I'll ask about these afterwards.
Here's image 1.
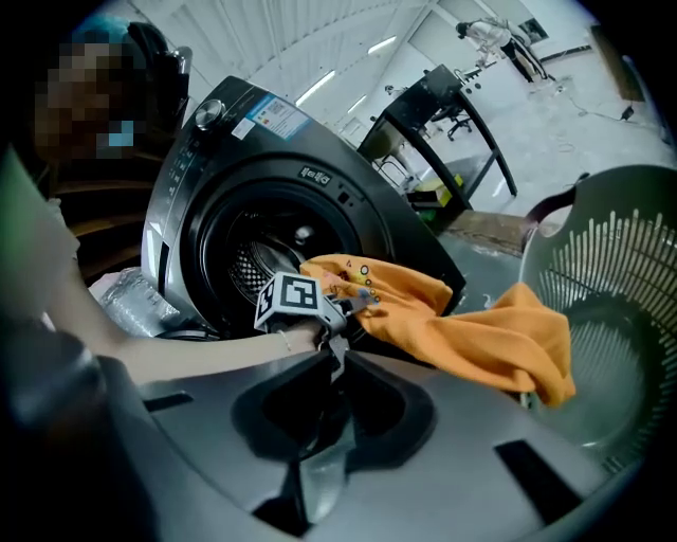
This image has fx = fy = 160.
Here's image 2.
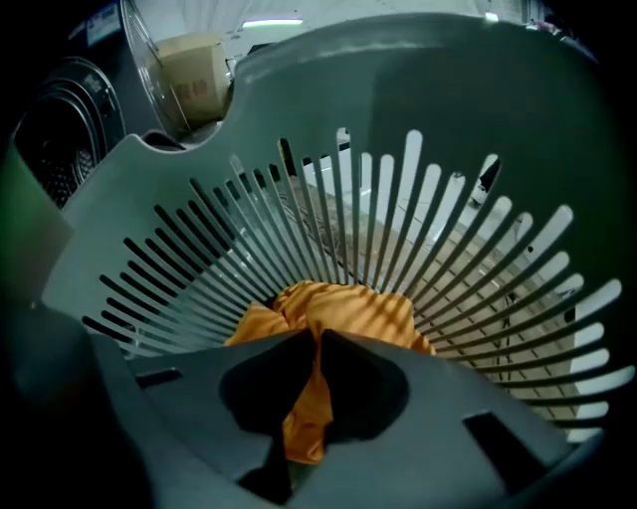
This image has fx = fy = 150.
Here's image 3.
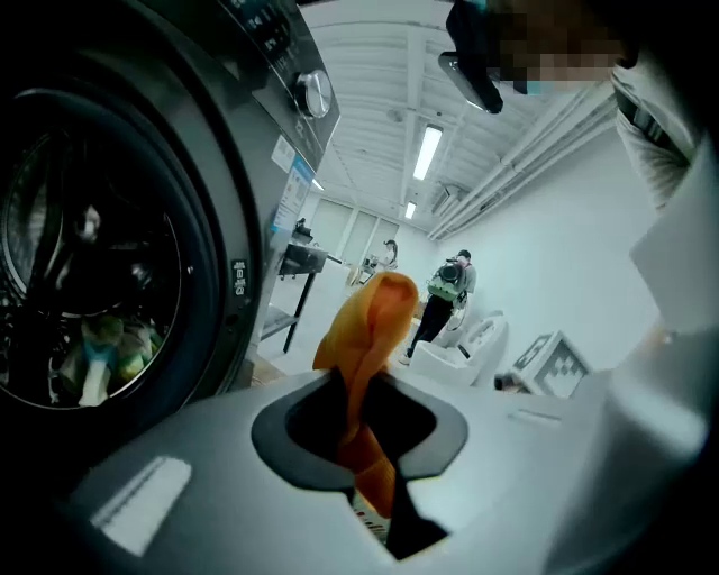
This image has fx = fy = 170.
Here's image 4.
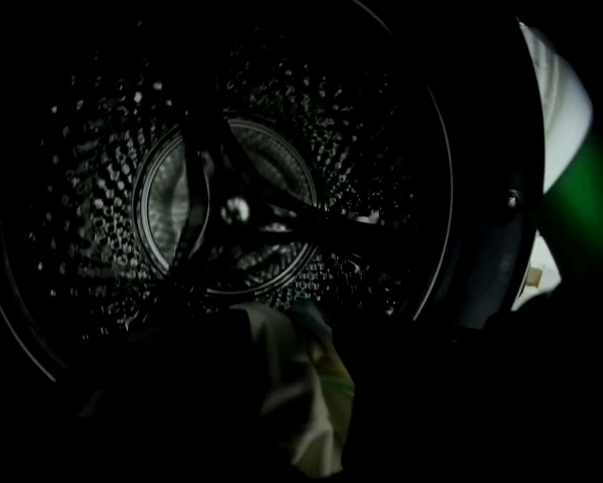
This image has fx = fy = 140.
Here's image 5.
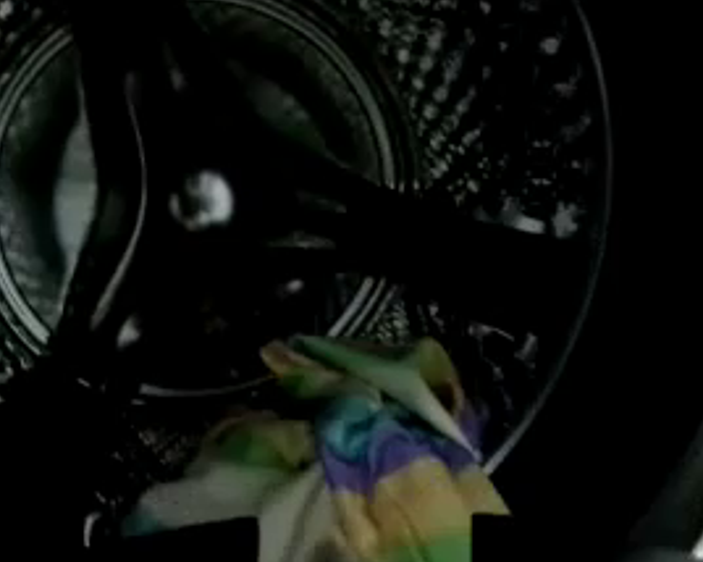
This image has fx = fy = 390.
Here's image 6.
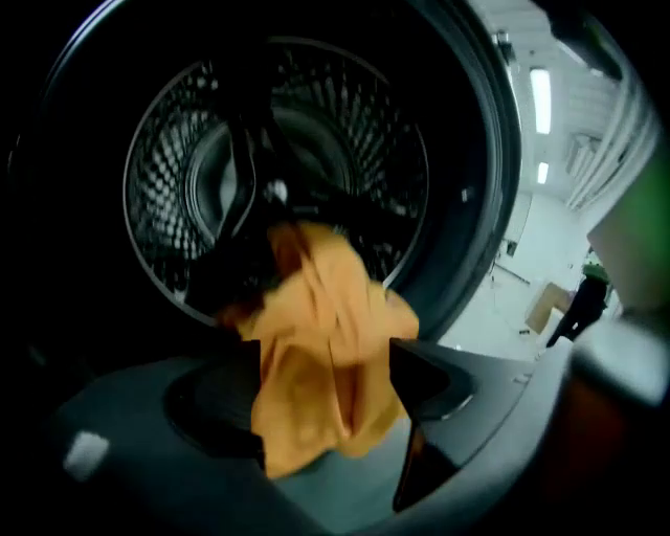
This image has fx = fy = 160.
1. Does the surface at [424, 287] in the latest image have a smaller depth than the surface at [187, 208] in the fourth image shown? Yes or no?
Yes.
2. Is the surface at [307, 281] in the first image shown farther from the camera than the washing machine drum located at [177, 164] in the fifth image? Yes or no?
No.
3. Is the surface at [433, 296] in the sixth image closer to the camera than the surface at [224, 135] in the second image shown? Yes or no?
No.
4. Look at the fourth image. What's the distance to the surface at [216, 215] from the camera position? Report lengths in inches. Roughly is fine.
13
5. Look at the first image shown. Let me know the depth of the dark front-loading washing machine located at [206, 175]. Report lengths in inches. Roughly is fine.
9
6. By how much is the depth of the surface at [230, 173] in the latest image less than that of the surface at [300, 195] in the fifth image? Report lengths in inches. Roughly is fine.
6
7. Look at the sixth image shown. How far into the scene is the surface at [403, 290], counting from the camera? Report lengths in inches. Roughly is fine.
9
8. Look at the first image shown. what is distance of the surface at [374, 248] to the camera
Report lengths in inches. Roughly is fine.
13
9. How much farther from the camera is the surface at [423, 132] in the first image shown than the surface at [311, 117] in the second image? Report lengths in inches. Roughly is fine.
101
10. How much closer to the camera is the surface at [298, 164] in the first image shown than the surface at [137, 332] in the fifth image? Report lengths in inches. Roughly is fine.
8
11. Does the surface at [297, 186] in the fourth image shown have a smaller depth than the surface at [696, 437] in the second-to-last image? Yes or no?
No.
